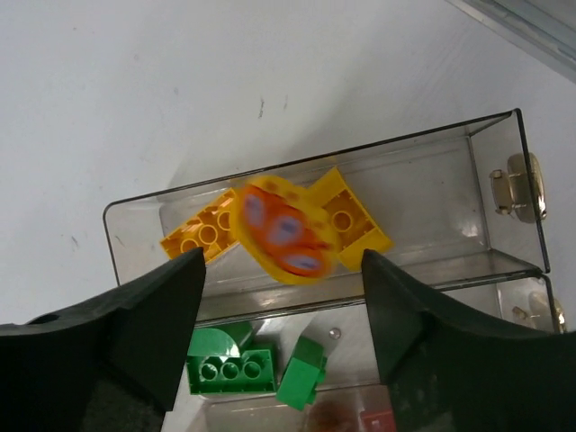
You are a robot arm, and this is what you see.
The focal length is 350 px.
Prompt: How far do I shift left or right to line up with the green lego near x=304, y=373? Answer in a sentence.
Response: Laterally, the green lego near x=304, y=373 lies away from the gripper tips by 1.1 cm right.

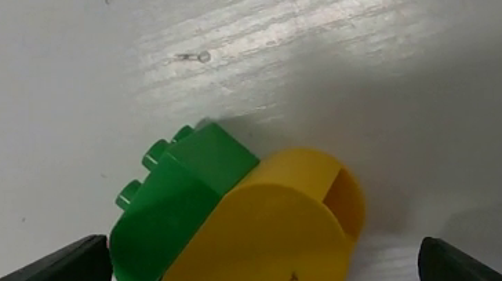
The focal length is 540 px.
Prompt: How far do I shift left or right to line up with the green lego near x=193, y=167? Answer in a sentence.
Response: Laterally, the green lego near x=193, y=167 lies away from the gripper tips by 1.7 cm left.

